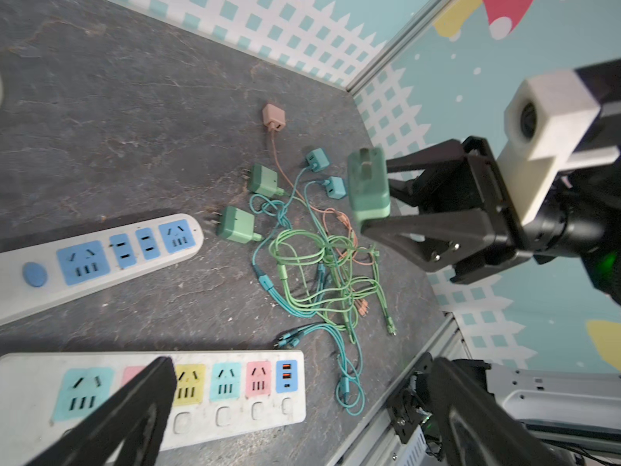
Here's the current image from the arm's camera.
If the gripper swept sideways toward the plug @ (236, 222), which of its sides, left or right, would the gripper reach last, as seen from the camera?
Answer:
left
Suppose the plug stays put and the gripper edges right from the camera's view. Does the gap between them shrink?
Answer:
no
